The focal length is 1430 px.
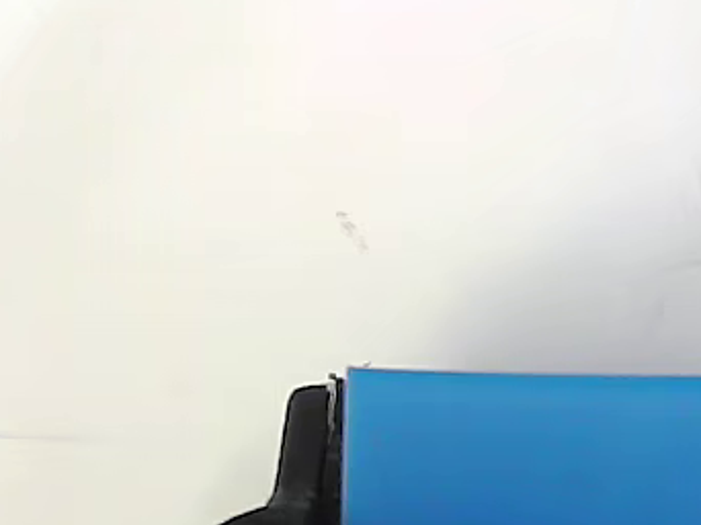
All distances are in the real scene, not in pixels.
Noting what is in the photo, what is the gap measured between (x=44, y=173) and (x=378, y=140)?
0.135ft

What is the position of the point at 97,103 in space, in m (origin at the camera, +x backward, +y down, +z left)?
(-0.167, -0.019, 0.031)

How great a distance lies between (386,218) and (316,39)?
23mm

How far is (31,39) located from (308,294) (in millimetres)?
48

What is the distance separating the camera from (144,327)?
0.532 feet

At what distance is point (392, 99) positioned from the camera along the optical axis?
0.161 meters

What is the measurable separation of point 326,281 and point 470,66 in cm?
2.9

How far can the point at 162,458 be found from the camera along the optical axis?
0.524 ft

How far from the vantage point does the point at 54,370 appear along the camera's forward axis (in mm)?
163

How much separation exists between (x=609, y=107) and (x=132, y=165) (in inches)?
2.20

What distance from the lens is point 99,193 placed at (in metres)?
0.165

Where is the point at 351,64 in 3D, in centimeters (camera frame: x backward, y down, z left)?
(-16.2, -2.3, 0.0)

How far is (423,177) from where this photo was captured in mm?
159

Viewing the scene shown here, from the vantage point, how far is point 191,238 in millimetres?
163

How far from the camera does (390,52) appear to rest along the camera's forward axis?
16.2cm

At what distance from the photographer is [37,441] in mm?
163

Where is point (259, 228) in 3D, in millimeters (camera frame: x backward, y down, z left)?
(-161, -4, 10)
